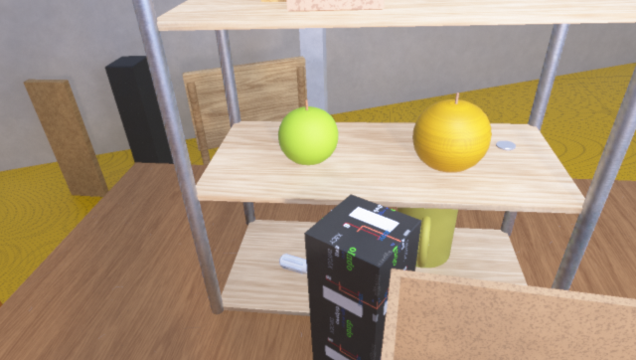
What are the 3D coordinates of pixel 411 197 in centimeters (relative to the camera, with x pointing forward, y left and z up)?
(41.1, -8.7, -1.7)

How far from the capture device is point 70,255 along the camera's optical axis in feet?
2.00

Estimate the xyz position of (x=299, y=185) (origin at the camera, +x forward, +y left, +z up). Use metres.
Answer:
(0.435, 0.019, -0.006)

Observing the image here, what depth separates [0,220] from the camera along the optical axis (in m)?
2.23

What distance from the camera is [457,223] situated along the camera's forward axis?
641 mm

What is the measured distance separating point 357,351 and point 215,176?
224mm

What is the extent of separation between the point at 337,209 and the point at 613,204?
53.2cm

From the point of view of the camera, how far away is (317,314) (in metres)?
0.37

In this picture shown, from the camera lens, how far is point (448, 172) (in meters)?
0.45

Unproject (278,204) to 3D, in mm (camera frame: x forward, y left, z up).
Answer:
(698, 63, -40)

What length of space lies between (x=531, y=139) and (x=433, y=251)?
0.554 ft

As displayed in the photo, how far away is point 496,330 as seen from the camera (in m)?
0.26

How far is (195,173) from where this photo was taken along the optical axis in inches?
31.05

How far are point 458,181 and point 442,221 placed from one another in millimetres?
100

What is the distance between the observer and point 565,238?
606 mm

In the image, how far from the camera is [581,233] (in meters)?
0.39
